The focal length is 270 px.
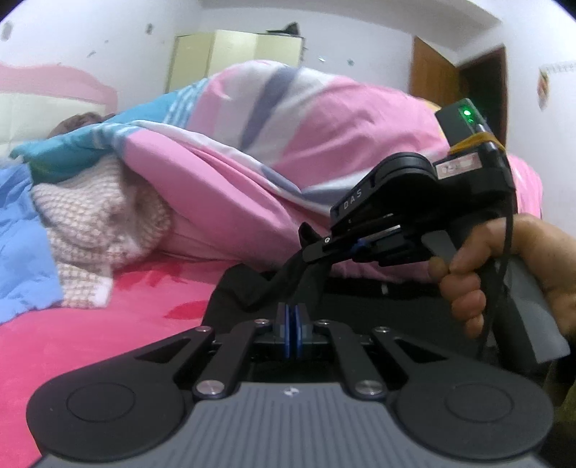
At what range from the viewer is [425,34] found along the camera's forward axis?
6.328 ft

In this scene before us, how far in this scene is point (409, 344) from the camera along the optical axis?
3.14 inches

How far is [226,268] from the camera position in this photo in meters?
0.377

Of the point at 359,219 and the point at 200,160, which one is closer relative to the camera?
the point at 359,219

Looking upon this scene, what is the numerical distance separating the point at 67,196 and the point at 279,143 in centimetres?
31.9

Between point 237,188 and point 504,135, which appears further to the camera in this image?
point 504,135

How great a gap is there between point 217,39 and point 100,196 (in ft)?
6.587

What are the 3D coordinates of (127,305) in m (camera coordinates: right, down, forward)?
(-0.185, 0.068, 0.262)

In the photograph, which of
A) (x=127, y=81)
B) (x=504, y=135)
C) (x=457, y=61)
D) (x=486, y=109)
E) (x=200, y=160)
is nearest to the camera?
(x=200, y=160)

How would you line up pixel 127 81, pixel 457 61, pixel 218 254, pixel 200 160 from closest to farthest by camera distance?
1. pixel 200 160
2. pixel 218 254
3. pixel 127 81
4. pixel 457 61

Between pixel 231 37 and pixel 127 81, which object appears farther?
pixel 231 37

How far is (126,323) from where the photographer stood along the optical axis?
23.1cm

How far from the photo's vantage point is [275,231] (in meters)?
0.328

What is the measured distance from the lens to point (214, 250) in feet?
1.260

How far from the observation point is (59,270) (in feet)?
0.832

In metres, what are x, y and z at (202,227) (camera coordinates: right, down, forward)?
(-0.119, -0.025, 0.358)

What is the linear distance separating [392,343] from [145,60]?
6.736 ft

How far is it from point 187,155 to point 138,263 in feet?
0.584

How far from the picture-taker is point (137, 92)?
1.340 m

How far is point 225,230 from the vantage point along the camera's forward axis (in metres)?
0.346

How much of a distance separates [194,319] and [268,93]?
311mm

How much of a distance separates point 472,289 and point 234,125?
372 millimetres

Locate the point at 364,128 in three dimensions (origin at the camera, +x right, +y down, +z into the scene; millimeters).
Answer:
(100, -156, 324)
